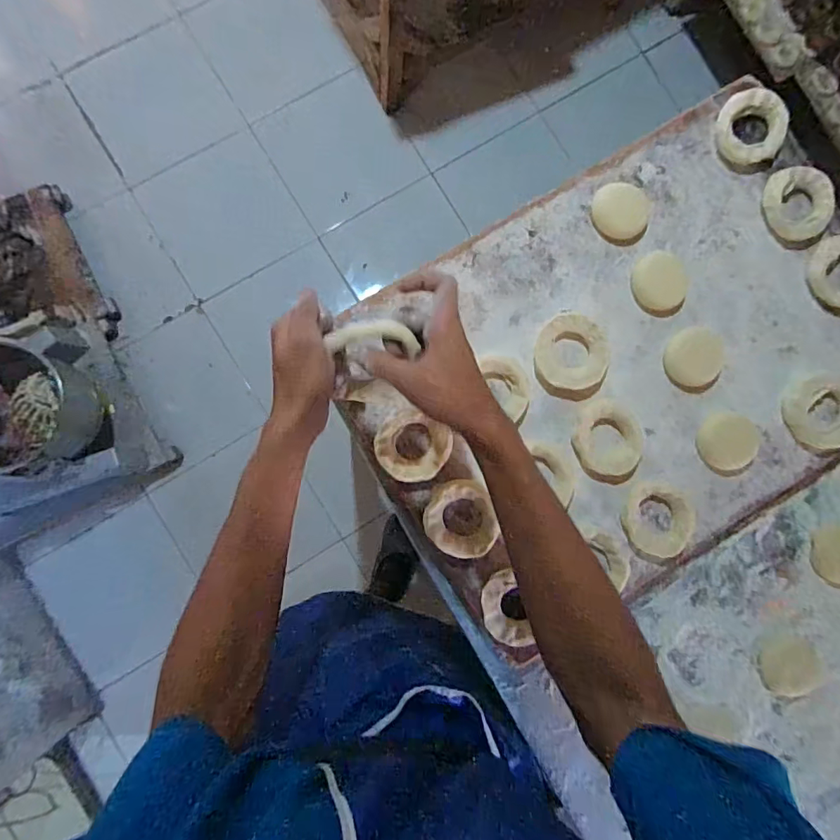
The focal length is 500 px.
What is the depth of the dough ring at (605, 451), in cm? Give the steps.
Edges: (607, 399), (607, 483)
Physical size ≈ 8.9 cm
Size in the image = 483 - 399 = 84 px
Distance from the camera = focal length · physical size / size in the image = 500 · 8.9 / 84 = 53.0 cm
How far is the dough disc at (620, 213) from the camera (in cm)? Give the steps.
Edges: (620, 181), (620, 245)
Physical size ≈ 7.0 cm
Size in the image = 245 - 181 = 64 px
Distance from the camera = focal length · physical size / size in the image = 500 · 7.0 / 64 = 54.7 cm
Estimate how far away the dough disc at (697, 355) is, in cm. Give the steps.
Edges: (693, 327), (693, 392)
Physical size ≈ 7.1 cm
Size in the image = 392 - 327 = 65 px
Distance from the camera = focal length · physical size / size in the image = 500 · 7.1 / 65 = 54.6 cm
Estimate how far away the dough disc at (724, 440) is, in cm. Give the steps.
Edges: (695, 443), (760, 443)
Physical size ≈ 7.0 cm
Size in the image = 760 - 695 = 65 px
Distance from the camera = focal length · physical size / size in the image = 500 · 7.0 / 65 = 53.8 cm
